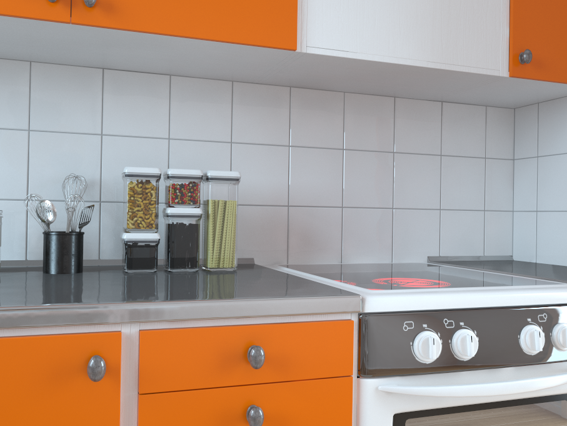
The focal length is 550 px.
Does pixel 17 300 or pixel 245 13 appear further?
pixel 245 13

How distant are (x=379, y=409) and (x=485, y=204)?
1139mm

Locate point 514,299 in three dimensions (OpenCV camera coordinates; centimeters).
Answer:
(49, 18, 119)

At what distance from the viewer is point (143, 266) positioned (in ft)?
4.47

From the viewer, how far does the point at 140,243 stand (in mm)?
1356

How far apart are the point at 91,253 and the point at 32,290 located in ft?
1.66

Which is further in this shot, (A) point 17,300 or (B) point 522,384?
(B) point 522,384

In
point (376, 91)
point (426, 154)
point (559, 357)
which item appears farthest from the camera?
point (426, 154)

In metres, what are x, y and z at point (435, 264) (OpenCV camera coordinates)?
(0.48, 0.16, 1.78)

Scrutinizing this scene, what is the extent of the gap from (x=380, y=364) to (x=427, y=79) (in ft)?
2.96

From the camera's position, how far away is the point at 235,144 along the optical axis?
1663 millimetres

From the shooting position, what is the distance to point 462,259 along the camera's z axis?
6.39 feet

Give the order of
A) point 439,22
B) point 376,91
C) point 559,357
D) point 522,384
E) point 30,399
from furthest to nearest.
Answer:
1. point 376,91
2. point 439,22
3. point 559,357
4. point 522,384
5. point 30,399

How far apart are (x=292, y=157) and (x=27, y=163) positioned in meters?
0.76

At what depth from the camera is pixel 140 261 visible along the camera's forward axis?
4.46 ft

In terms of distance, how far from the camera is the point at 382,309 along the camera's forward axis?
1.07 metres

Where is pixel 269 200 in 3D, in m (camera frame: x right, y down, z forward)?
(-0.04, -0.04, 1.70)

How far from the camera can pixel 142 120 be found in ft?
5.13

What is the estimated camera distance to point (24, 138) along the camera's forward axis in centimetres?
145

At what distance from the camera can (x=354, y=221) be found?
181 cm

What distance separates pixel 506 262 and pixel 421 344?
38.4 inches

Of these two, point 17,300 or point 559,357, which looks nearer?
point 17,300

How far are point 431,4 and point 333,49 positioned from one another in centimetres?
32
